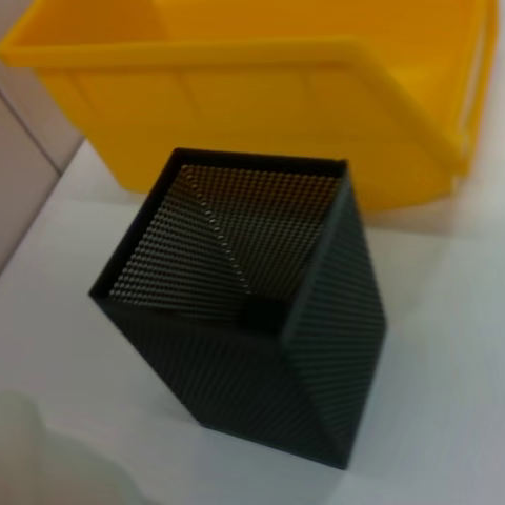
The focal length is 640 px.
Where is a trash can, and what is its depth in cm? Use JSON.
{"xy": [238, 283], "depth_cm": 30.6}
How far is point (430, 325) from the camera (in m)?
0.292
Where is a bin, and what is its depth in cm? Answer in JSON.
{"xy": [370, 83], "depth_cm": 25.6}
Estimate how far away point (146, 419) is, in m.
0.307
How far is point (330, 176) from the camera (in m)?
0.224
